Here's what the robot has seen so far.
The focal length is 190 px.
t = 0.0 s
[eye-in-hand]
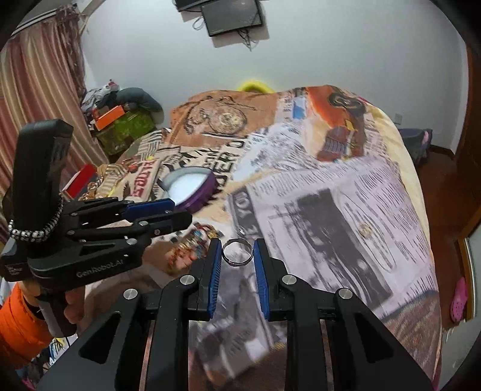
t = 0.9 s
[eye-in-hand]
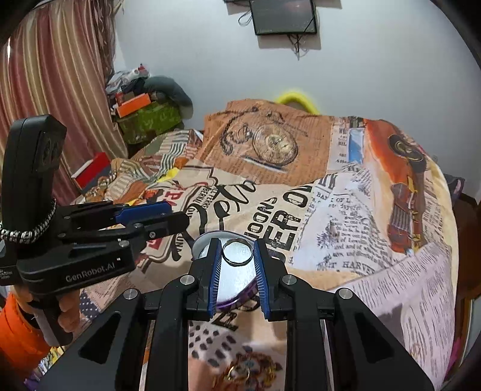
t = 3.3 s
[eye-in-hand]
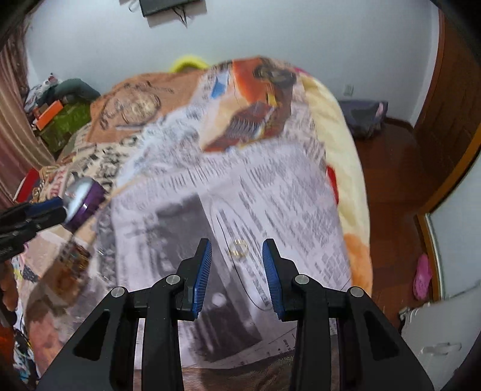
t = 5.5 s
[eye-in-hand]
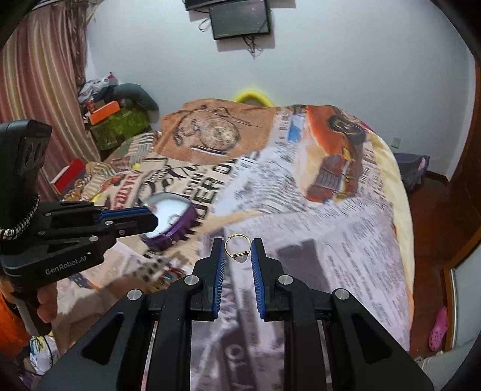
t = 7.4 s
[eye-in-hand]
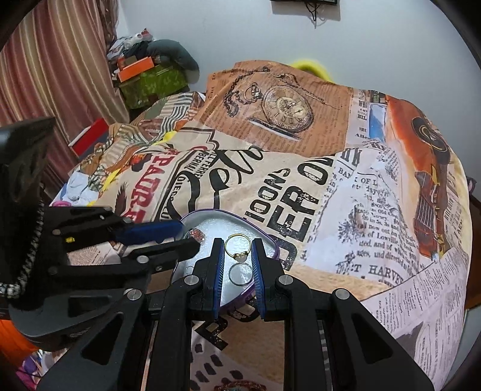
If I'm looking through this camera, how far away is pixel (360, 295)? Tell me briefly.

Roughly 11.0 centimetres from the viewpoint.

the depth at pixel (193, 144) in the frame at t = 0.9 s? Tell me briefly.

Looks like 92.7 centimetres.

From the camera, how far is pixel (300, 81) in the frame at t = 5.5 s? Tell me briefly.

The depth is 105.0 centimetres.

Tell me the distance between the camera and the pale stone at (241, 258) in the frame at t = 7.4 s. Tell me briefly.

Close to 15.6 centimetres.

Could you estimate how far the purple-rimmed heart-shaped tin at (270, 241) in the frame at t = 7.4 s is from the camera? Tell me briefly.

Looks like 15.0 centimetres.

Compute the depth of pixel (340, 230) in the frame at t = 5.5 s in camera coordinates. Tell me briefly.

Somewhere near 23.6 centimetres.

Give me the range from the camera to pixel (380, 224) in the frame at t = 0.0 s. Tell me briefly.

Depth: 18.6 centimetres.

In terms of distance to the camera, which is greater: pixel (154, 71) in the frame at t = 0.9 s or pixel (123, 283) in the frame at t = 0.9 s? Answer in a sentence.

My answer is pixel (154, 71) in the frame at t = 0.9 s.

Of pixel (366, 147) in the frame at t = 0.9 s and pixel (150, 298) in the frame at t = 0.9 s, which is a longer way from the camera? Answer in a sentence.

Pixel (366, 147) in the frame at t = 0.9 s is more distant.

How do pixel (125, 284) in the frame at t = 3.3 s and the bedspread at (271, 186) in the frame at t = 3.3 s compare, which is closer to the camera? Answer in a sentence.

It looks like pixel (125, 284) in the frame at t = 3.3 s is nearer.

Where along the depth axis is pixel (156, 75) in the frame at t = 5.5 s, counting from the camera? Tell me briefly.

That's 127.5 centimetres.

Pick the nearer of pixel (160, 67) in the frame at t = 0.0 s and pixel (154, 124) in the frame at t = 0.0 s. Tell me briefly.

I'd say pixel (160, 67) in the frame at t = 0.0 s.

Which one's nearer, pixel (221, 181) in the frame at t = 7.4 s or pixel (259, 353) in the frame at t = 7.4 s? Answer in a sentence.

Pixel (259, 353) in the frame at t = 7.4 s is the nearer one.

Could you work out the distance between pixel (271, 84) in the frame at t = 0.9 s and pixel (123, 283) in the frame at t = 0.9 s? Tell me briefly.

Around 136.1 centimetres.

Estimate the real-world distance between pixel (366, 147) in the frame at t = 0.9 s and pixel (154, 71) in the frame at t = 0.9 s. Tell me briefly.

Close to 184.4 centimetres.

